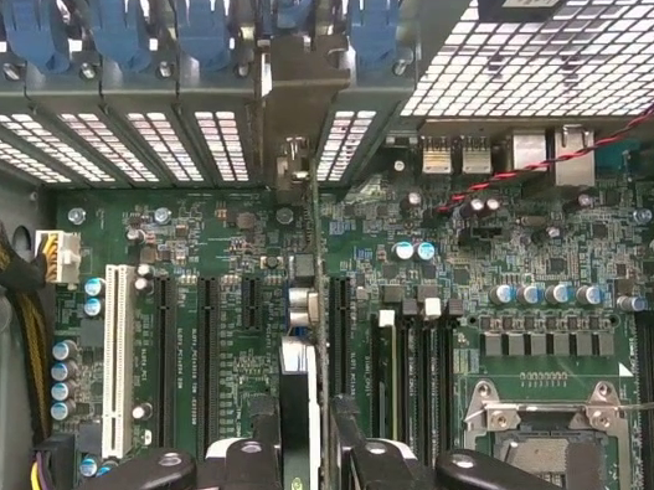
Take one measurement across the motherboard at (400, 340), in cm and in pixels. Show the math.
Actual span ≈ 27.4 cm
Edges: (56, 334), (643, 345)
Apparent span = √((643 − 56)² + (345 − 334)²) = 587 px
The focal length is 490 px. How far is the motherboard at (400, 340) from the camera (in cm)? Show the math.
Distance = focal length × actual span ÷ apparent span = 490 × 27.4 ÷ 587 = 22.9 cm
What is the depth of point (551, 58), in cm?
15.0
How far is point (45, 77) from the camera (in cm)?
12.6
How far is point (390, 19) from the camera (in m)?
0.111
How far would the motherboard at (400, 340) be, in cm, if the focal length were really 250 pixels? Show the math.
Distance = focal length × actual span ÷ apparent span = 250 × 27.4 ÷ 587 = 11.7 cm
